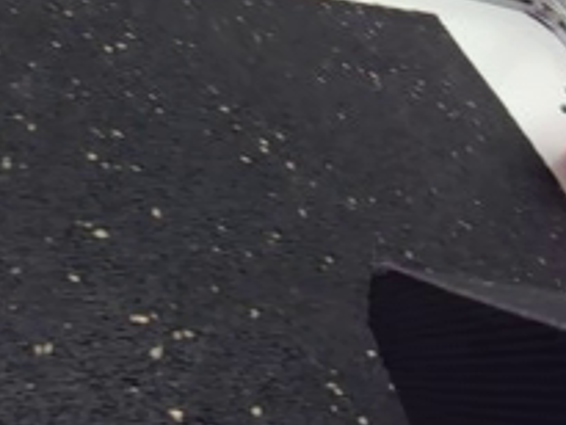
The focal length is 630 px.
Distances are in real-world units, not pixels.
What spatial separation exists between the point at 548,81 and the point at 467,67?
0.664 feet

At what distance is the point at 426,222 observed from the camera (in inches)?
17.18

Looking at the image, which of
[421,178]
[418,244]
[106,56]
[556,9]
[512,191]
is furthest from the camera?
[556,9]

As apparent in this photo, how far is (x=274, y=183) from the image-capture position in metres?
0.390

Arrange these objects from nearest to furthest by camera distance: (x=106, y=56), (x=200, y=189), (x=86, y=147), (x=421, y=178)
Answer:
(x=86, y=147), (x=200, y=189), (x=106, y=56), (x=421, y=178)

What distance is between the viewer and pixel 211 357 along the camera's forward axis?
29.7 cm

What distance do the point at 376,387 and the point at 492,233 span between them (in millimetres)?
189

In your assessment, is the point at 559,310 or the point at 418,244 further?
the point at 418,244

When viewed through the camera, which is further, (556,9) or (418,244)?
(556,9)

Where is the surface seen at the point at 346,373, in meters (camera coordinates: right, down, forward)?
(0.035, 0.086, 0.326)

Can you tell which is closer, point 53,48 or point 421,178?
point 53,48

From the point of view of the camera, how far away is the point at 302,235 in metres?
0.373

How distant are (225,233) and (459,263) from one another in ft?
0.574

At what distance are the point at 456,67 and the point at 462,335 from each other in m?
0.574

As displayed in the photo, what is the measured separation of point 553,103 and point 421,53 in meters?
0.239

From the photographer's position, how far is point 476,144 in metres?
0.538

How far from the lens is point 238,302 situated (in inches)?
12.74

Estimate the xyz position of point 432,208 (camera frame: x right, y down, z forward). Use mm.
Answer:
(109, -1, 448)

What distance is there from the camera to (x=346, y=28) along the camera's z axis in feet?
1.840

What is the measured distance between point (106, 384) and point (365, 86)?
0.340 m

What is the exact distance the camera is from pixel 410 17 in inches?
25.19

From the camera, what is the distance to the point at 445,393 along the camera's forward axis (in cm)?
9.4

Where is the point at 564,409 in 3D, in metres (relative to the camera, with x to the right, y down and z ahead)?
(0.034, 0.025, 0.068)
